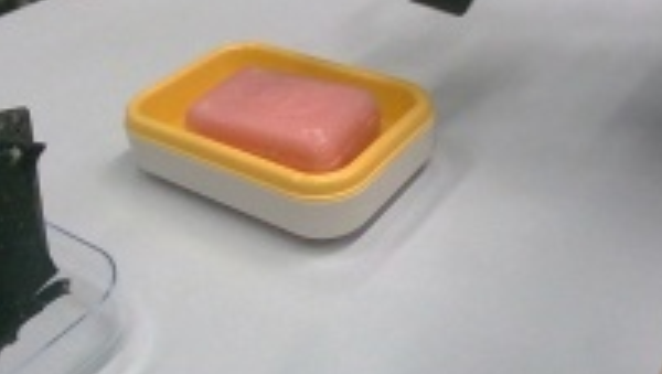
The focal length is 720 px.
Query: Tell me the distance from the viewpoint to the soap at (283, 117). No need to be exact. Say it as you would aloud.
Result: Thirty-one centimetres.
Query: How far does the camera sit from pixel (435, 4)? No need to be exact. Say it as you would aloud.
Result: Twenty-nine centimetres.
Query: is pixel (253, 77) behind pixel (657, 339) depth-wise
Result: Yep.
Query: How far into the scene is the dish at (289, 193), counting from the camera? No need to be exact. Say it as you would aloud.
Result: Twenty-nine centimetres.
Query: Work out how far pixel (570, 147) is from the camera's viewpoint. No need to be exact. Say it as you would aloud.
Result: Thirty-five centimetres.
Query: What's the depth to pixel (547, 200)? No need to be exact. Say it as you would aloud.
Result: Thirty-two centimetres.
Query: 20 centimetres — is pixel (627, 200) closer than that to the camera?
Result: Nope.
